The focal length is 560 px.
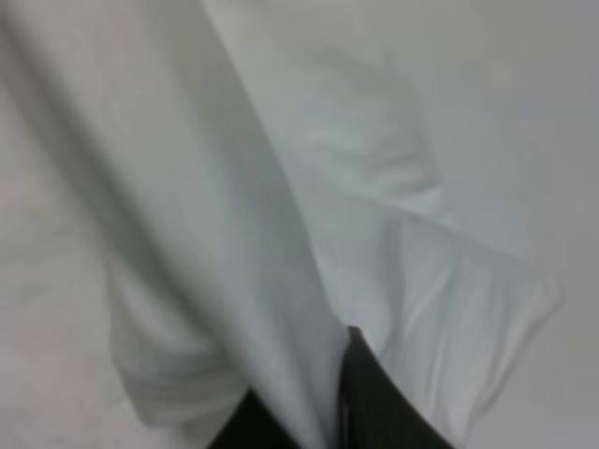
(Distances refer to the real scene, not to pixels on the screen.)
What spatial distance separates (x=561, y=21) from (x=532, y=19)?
18 millimetres

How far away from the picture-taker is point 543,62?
0.931 ft

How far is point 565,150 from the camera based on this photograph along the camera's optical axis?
11.34 inches

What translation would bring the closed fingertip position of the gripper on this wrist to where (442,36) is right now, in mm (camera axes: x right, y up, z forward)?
(63, 120, 146)

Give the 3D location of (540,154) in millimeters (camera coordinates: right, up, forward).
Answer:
(121, 36, 284)

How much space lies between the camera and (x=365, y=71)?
10.11 inches

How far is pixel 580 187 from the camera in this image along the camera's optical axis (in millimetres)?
291

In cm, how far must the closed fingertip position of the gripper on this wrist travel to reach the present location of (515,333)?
19.4

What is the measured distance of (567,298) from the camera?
0.292 m

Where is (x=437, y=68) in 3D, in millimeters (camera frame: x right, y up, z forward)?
(66, 74, 265)

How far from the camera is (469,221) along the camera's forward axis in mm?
276

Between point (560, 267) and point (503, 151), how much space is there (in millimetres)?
68

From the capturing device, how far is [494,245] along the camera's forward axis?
0.918 ft

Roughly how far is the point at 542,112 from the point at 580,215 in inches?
2.23

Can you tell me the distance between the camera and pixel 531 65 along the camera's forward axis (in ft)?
0.924

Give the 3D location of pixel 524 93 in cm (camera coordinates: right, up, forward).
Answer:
(11.2, 6.6, 28.0)

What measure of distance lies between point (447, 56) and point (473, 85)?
19 mm

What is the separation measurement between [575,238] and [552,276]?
0.023 m

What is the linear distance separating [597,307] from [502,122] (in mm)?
111

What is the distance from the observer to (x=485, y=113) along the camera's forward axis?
0.897 ft
